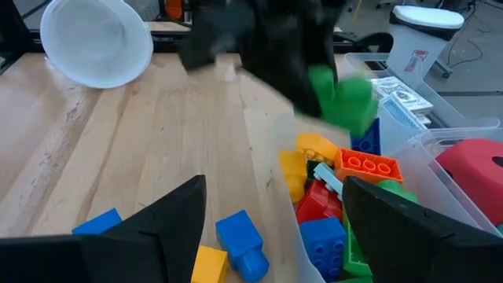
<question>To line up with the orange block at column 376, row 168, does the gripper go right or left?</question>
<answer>right</answer>
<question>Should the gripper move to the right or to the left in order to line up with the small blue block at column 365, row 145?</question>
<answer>right</answer>
